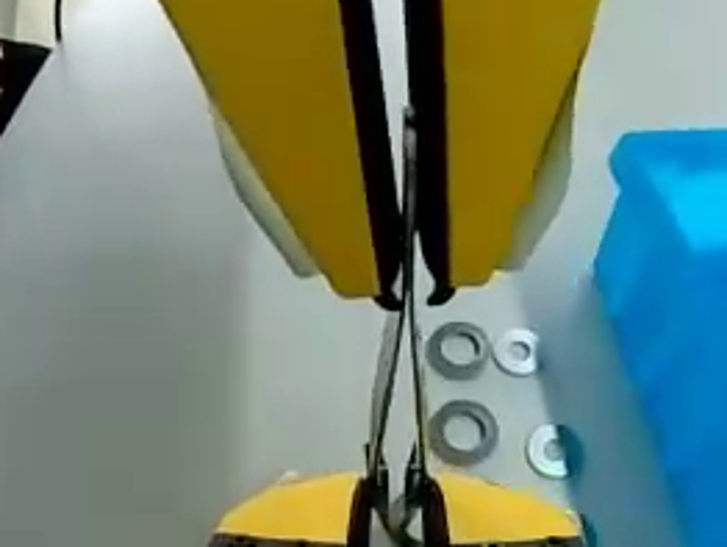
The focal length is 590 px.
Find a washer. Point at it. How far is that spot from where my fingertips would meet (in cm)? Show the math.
Where the fingertips would meet: at (420, 483), depth ≈ 12.5 cm
Washer: at (445, 412), depth ≈ 15.6 cm
Ahead = object depth - fingertip depth = 15.6 - 12.5 = 3.1 cm
Right of the fingertips ≈ 0.8 cm
Down from the fingertips ≈ -0.7 cm
Straight-line distance = √(ahead² + right² + down²) = √(3.1² + 0.8² + (-0.7)²) = 3.3 cm
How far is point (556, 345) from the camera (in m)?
0.173
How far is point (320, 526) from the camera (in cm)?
8.6
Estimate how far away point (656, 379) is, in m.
0.147
